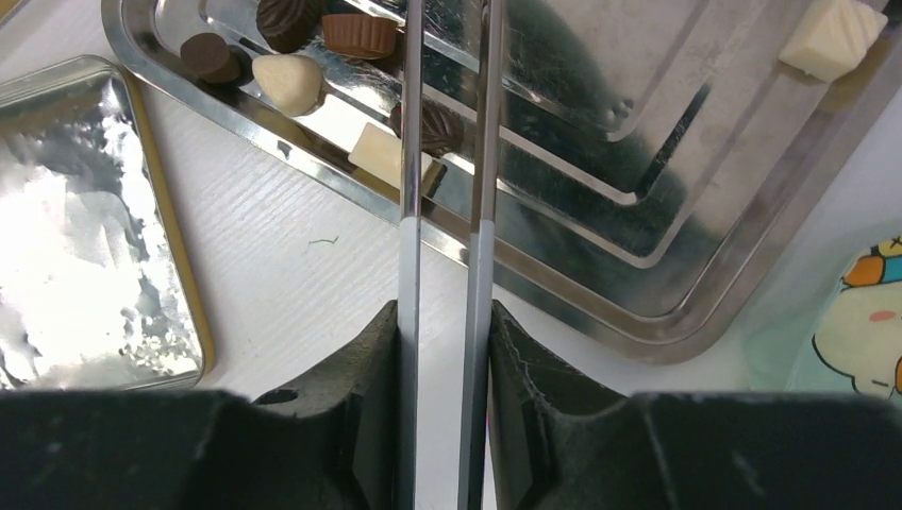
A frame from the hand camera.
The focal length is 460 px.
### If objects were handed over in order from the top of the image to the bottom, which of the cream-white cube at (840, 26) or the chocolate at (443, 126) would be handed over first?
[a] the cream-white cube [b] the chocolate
[a]

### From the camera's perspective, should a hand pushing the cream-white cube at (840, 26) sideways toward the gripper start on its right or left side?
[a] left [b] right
[b]

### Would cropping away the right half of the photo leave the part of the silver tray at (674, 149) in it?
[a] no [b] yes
[a]

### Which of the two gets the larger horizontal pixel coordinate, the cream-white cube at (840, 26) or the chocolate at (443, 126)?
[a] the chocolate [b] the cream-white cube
[b]

